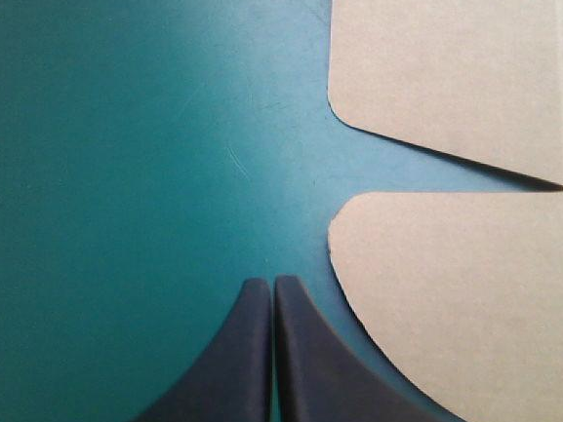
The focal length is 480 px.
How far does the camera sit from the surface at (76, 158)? approximately 22.7 centimeters
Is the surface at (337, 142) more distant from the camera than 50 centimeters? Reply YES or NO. NO
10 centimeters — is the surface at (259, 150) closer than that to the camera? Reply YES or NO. NO
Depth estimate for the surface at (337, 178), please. approximately 20.9 centimeters
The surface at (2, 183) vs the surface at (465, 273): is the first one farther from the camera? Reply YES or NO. YES
